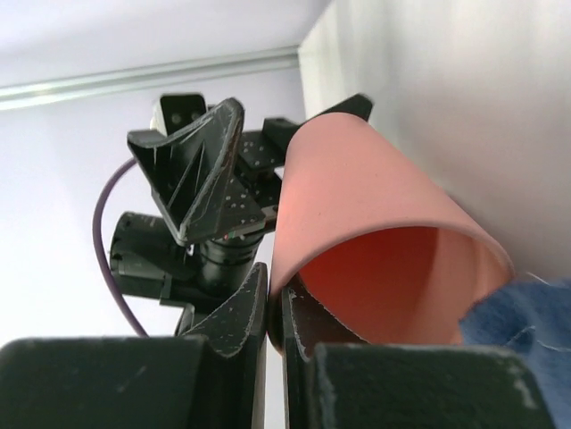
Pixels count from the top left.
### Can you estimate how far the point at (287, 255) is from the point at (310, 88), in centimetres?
Best guess: 43.2 centimetres.

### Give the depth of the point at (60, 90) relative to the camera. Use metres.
It's roughly 0.555 metres from the lens.

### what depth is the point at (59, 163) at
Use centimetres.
Around 60.4 centimetres.

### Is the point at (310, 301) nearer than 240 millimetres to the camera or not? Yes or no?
yes

